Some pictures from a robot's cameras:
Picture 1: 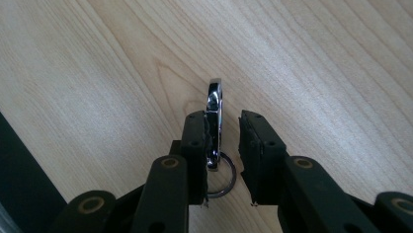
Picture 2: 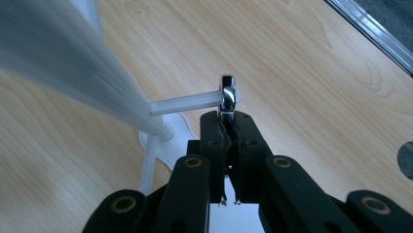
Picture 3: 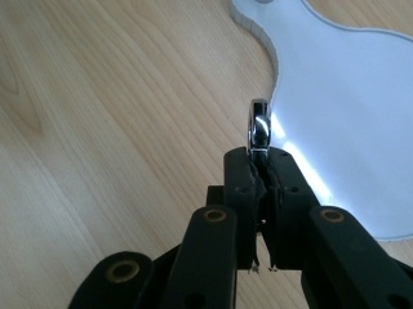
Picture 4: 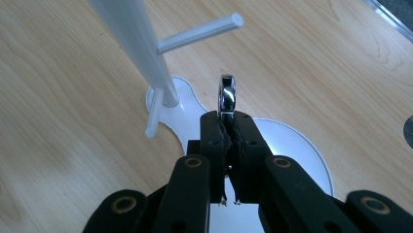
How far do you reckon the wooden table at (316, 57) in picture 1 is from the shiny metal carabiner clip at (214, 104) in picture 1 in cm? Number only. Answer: 7.1
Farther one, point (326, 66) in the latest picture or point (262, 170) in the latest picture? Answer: point (326, 66) in the latest picture
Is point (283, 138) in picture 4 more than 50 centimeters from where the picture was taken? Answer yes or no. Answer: No.
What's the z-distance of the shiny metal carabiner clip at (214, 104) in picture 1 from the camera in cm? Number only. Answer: 8.8
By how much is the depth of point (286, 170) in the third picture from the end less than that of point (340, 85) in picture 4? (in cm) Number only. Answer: 19.8
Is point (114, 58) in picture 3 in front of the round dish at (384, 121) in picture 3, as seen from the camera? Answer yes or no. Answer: No.
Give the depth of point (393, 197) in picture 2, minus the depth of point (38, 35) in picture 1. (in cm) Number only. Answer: 11.6
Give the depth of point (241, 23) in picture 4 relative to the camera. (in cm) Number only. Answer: 10.2
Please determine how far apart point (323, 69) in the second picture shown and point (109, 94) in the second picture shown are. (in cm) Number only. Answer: 27.9
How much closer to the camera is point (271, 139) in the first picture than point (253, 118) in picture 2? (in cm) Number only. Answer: 18.4
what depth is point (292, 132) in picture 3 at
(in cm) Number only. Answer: 21.0
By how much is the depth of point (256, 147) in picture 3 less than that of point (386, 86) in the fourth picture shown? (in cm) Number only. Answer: 16.2
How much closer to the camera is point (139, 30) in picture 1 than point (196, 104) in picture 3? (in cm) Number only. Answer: 10.5
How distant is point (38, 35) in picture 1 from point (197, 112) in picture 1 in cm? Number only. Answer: 12.0
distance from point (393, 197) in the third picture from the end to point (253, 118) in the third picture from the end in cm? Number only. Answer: 19.0
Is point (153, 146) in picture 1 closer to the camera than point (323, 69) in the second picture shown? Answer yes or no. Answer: Yes.
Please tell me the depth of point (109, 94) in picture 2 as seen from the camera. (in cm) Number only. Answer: 7.4
